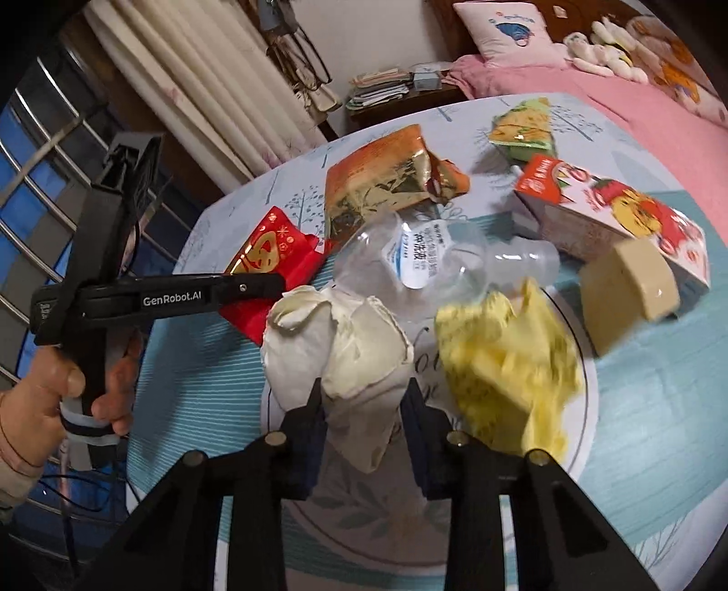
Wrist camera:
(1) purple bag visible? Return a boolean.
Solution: false
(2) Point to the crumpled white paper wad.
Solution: column 350, row 355
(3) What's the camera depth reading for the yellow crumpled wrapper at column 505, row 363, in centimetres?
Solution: 8.4 cm
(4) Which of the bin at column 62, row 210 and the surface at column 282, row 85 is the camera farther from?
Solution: not in frame
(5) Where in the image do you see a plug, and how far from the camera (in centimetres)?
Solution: plug not visible
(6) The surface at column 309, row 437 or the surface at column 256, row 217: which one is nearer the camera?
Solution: the surface at column 309, row 437
